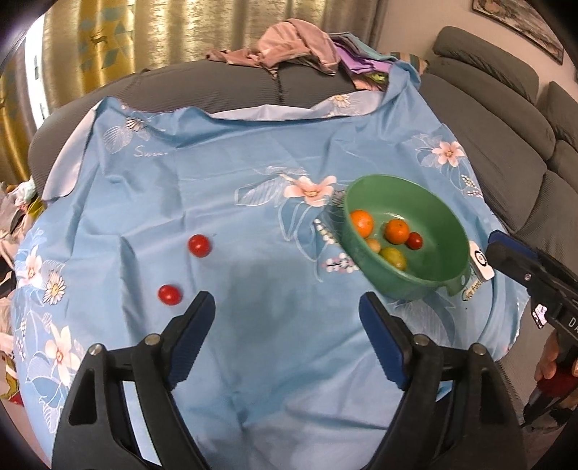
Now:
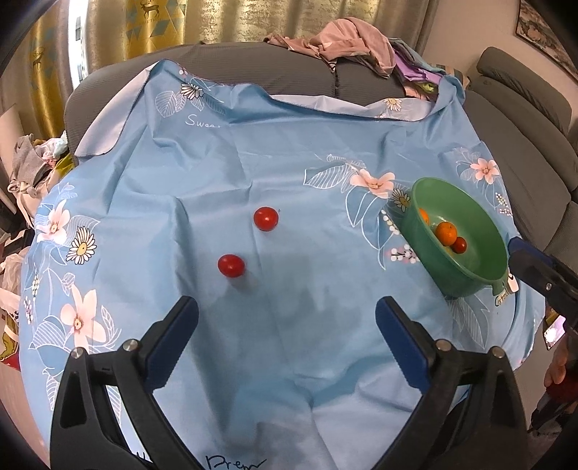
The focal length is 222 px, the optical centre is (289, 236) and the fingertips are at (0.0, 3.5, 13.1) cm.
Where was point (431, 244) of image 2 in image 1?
[363, 252]
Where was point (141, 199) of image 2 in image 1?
[95, 240]
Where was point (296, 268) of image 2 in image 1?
[229, 291]
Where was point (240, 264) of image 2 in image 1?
[178, 292]
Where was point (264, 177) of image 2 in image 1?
[197, 204]
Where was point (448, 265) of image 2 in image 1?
[385, 271]
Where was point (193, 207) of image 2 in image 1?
[136, 243]
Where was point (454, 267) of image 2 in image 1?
[391, 273]
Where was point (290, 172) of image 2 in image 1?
[225, 193]
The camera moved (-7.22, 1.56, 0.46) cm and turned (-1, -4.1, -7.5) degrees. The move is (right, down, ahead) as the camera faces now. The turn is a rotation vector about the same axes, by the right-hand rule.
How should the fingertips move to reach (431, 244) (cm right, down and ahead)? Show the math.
Same point in image 1: (363, 252)
Lens distortion: too large to triangulate
Estimated depth ≈ 22.8 cm
Right of the camera ≈ 17.0 cm
Down from the camera ≈ 1.1 cm
Offset = (right, down, depth) - fingertips = (17.0, 1.1, 22.8) - (0.0, 3.5, 13.1) = (17.0, -2.4, 9.7) cm
Between the fingers? no
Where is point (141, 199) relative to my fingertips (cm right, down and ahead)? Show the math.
Same point in image 1: (95, 240)
Lens distortion: too large to triangulate
Estimated depth ≈ 25.6 cm
Right of the camera ≈ -20.7 cm
Down from the camera ≈ -5.1 cm
Offset = (right, down, depth) - fingertips = (-20.7, -5.1, 25.6) - (0.0, 3.5, 13.1) = (-20.7, -8.6, 12.5) cm
Between the fingers? no
